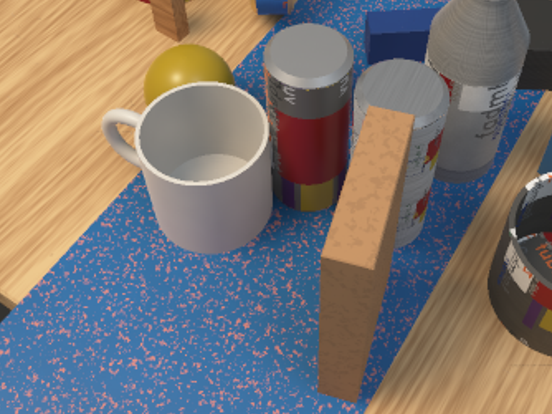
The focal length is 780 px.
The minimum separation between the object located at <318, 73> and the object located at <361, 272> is 4.5 cm.
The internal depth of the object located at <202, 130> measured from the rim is 7.3 cm.
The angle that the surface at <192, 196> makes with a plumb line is 0°.
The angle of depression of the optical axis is 56°.
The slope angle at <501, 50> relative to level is 62°.
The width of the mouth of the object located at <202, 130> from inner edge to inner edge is 7.8 cm.
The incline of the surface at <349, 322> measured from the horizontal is 90°.
